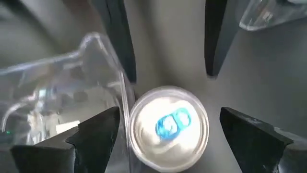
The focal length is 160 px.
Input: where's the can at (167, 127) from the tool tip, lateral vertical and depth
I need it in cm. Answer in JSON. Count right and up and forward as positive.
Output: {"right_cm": -0.2, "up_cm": -0.4, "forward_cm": -1.0}
